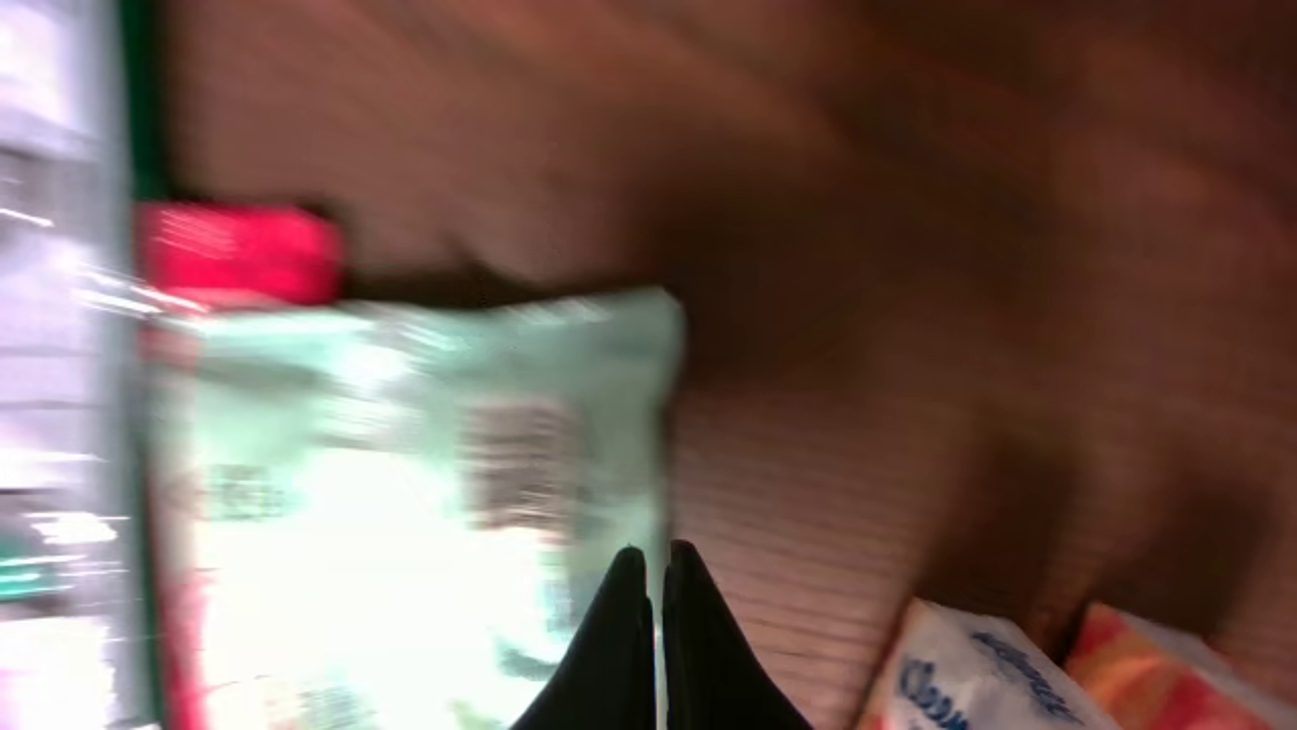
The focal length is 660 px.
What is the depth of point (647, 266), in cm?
12.5
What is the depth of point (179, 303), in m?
0.118
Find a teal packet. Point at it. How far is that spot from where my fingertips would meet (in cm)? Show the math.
Where the fingertips would meet: at (641, 603), depth ≈ 9.5 cm
Teal packet: at (412, 485), depth ≈ 12.0 cm
Ahead = object depth - fingertip depth = 12.0 - 9.5 = 2.5 cm
Right of the fingertips ≈ -4.2 cm
Down from the fingertips ≈ -1.2 cm
Distance = sqrt(ahead^2 + right^2 + down^2) = sqrt(2.5^2 + (-4.2)^2 + (-1.2)^2) = 5.0 cm
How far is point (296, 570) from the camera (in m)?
0.122
